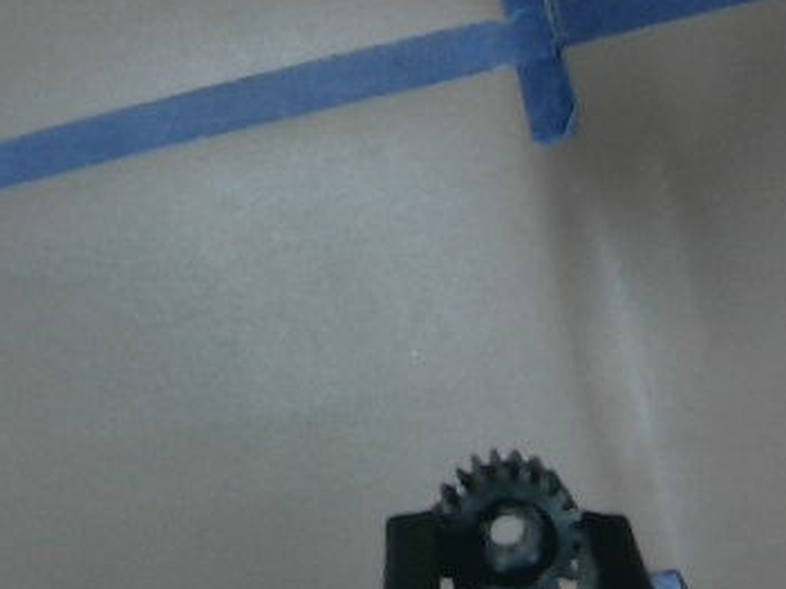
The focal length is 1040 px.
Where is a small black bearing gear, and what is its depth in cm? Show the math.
Location: (507, 518)
Edge pixels: (442, 531), (578, 531)
Size in pixels = 578 - 442 = 136 px
Real size ≈ 2.0 cm
Distance from the camera = focal length × real size / size in pixels = 1040 × 2.0 / 136 = 15.3 cm
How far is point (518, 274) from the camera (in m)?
0.215
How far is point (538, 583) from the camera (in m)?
0.152
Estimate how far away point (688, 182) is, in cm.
20.5
